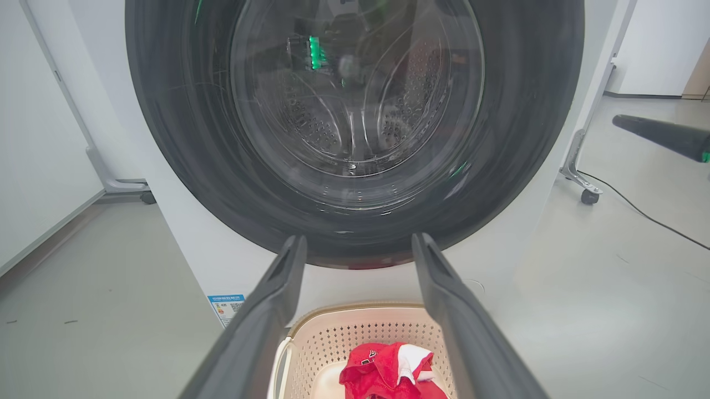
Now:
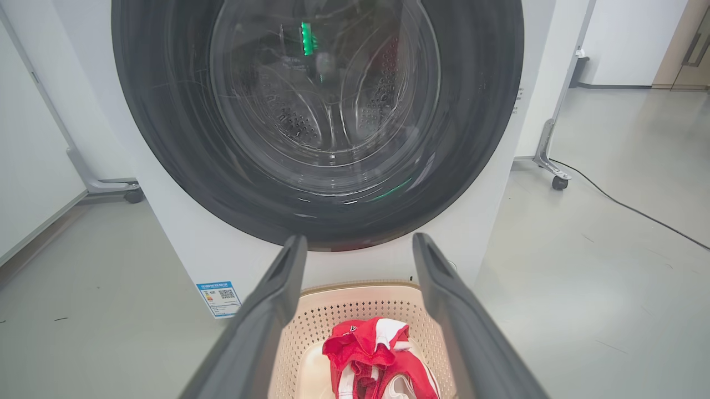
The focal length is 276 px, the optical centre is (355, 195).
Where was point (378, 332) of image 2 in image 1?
[400, 361]
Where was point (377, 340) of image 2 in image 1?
[400, 372]
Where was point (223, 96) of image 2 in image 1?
[241, 100]
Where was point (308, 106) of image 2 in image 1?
[331, 111]
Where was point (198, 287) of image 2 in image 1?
[210, 299]
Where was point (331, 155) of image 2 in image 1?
[352, 165]
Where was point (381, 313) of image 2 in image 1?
[402, 336]
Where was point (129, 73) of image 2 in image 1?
[143, 74]
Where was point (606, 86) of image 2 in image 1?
[634, 95]
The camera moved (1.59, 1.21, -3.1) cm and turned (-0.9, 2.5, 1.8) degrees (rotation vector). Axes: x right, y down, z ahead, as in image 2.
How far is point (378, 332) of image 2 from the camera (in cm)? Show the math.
Same point in image 1: (400, 361)
Lens distortion: small
Corrected for the turn = (400, 361) rotated by (0.9, -2.5, -1.8) degrees = (392, 353)
Disparity in y = 353 - 332 = 21 px
Pixels from centre = 353 - 195 = 158 px
Depth = (focal length * move down - pixels from centre * move ahead) / disparity = (276 * 1.21 - 158 * (-3.1)) / 21 = (333.96 - (-489.8)) / 21 = 823.76 / 21 = 39.2 cm
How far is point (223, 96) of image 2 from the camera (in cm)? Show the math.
Same point in image 1: (241, 100)
Lens distortion: small
Corrected for the turn = (241, 100) rotated by (0.9, -2.5, -1.8) degrees = (223, 97)
Disparity in y = 97 - 96 = 1 px, too small to triangulate
Depth: about 35.4 cm
